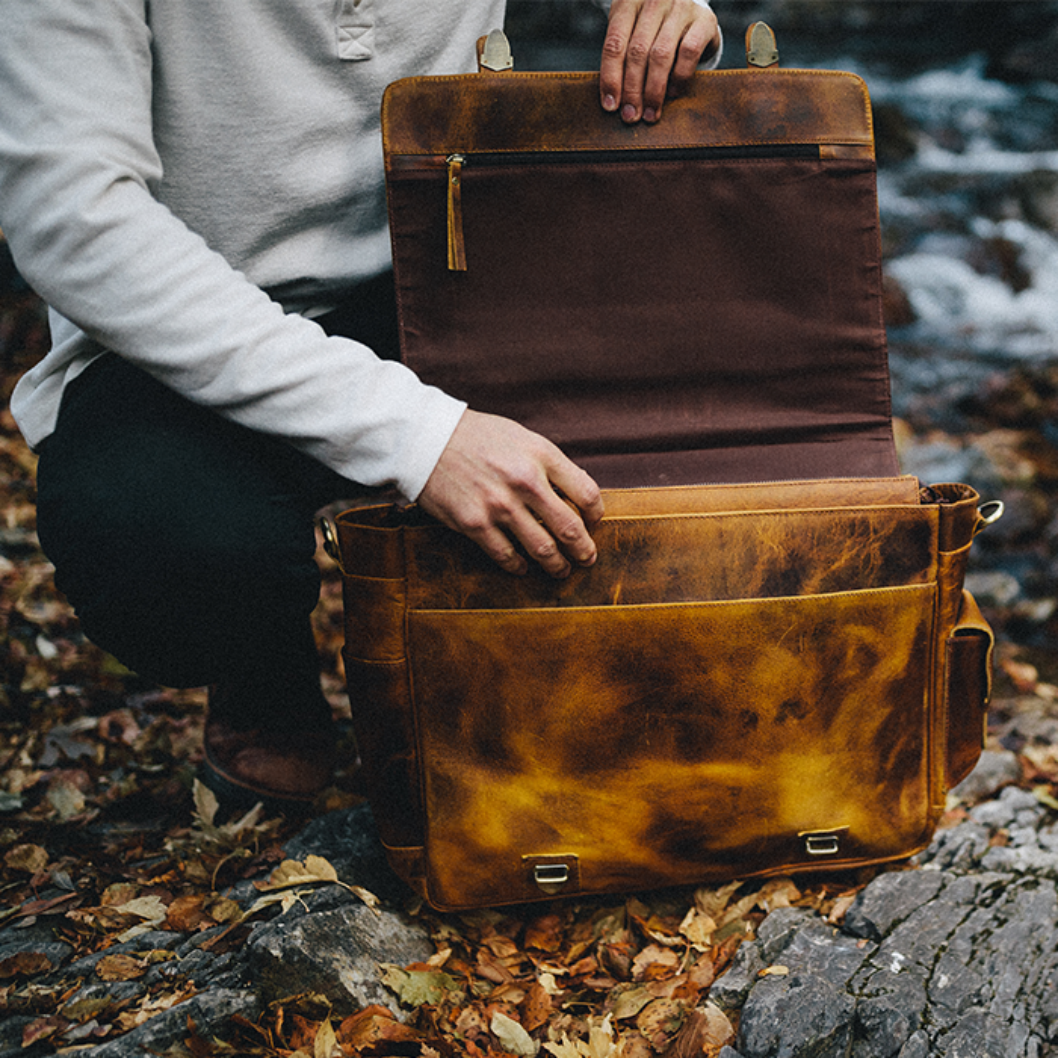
### How far is the brown leather boot from me, looking through this camera?
A. 106.7 centimetres
B. 184.8 centimetres
C. 554.2 centimetres
D. 320.0 centimetres
A

### Next, the distance between the zipper tassel seen at column 455, row 215 and the rock seen at column 334, row 955.
A. 34.0 centimetres
B. 50.6 centimetres
B

### What distance is the rock seen at column 334, row 955 from the camera at?
A. 141.1 centimetres
B. 90.1 centimetres
B

### Tell me how far into the scene the bag flap sits, measured from the camera.
A. 191.5 centimetres
B. 98.4 centimetres
C. 372.8 centimetres
B

### What's the distance from my viewpoint to the zipper tassel?
A. 150.8 centimetres
B. 95.3 centimetres
B

